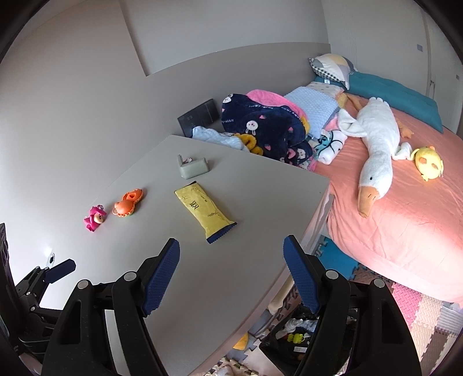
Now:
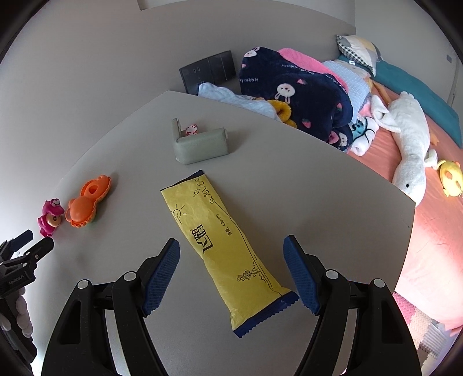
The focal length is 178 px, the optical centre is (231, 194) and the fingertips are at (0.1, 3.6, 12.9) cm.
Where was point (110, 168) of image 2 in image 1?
[141, 185]
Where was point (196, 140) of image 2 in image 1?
[190, 165]
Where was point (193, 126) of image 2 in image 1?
[189, 158]
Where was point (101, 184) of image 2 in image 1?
[137, 193]
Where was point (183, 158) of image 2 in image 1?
[184, 175]
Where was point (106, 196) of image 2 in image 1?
[141, 200]
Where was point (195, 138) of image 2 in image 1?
[189, 164]
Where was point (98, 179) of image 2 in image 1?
[134, 191]
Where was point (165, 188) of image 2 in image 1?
[176, 190]
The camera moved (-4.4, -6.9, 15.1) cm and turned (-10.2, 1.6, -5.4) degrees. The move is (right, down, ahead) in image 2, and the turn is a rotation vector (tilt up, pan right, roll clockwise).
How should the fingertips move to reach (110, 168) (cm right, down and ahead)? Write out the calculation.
Same point in image 1: (141, 185)
Lens distortion: too large to triangulate
Estimated depth ≈ 21.8 cm
Right of the camera ≈ -17.9 cm
Down from the camera ≈ -3.8 cm
From the fingertips = (right, down, depth) − fingertips = (-17.9, -3.8, 21.8) − (0.1, 3.6, 12.9) = (-18.0, -7.4, 8.9) cm
Is that point where the fingertips would close? no
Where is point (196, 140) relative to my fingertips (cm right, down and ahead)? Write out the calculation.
Same point in image 1: (190, 165)
Lens distortion: small
With the camera's turn undone = (190, 165) rotated by (10.2, -1.6, 5.4) degrees = (187, 127)
Disparity in y = 127 − 140 = -13 px
Pixels from centre = 127 − 194 = -67 px
Depth = (focal length × move down − pixels from centre × move ahead) / disparity = (178 × (-6.9) − (-67) × 15.1) / (-13) = (-1228.2 − (-1011.7)) / (-13) = -216.5 / (-13) = 16.7 cm
Right of the camera ≈ -3.4 cm
Down from the camera ≈ -5.2 cm
From the fingertips = (right, down, depth) − fingertips = (-3.4, -5.2, 16.7) − (0.1, 3.6, 12.9) = (-3.5, -8.8, 3.8) cm
Is that point where the fingertips would close? no
